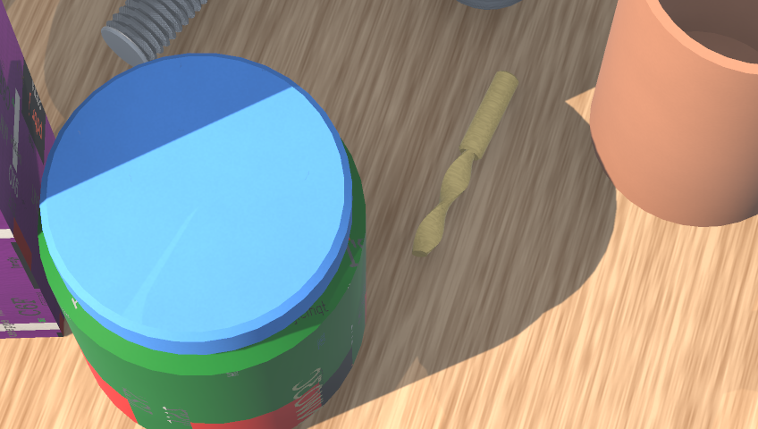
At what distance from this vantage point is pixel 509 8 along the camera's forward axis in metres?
0.623

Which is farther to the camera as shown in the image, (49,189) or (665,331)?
(665,331)

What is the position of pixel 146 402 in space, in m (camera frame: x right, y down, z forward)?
(-0.066, 0.053, 0.529)

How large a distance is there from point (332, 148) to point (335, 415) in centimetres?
11.1

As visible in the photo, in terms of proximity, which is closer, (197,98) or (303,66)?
(197,98)

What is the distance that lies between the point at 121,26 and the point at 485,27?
4.72 inches

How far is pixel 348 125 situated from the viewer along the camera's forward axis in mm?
607

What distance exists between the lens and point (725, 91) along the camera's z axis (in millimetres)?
505

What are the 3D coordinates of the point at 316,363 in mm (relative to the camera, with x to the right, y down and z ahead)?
(-17, 41, 524)

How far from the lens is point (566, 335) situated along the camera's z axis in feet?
1.908

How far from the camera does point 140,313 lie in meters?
0.477

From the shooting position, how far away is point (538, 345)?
580 millimetres

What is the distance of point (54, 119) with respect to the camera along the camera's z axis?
60.8 centimetres

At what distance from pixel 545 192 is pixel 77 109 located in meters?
0.168

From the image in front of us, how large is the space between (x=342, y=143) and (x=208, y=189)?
1.78 inches

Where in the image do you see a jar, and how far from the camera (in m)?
[206, 244], 0.484 m

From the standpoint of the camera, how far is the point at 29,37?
0.618 m

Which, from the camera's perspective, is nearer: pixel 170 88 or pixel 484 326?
pixel 170 88
